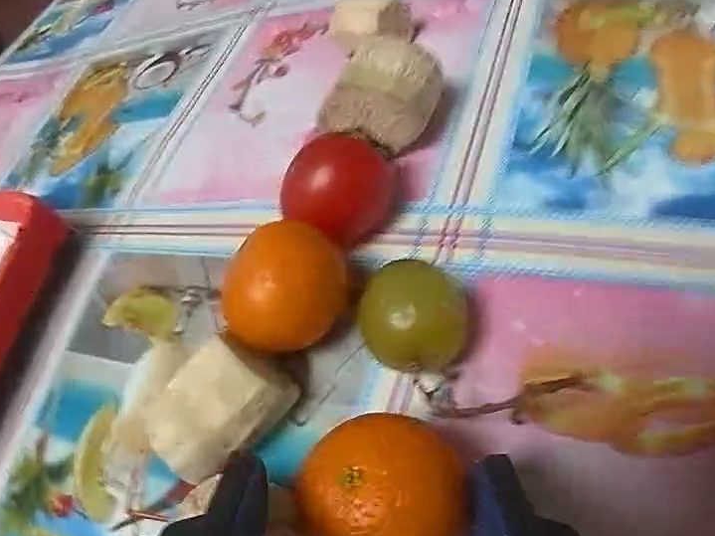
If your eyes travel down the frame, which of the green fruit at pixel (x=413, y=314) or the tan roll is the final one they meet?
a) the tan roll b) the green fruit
b) the green fruit
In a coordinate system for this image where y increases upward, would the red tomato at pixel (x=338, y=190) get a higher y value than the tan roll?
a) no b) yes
a) no
